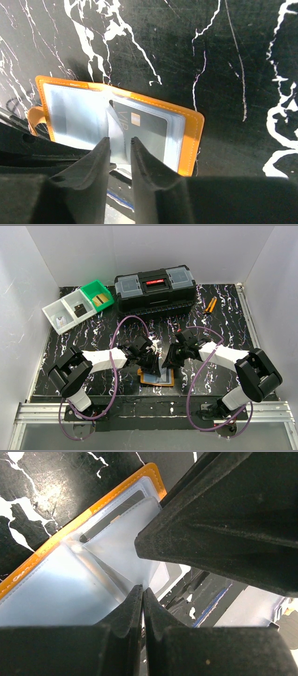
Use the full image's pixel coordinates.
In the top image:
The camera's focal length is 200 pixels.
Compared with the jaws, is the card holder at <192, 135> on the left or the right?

Right

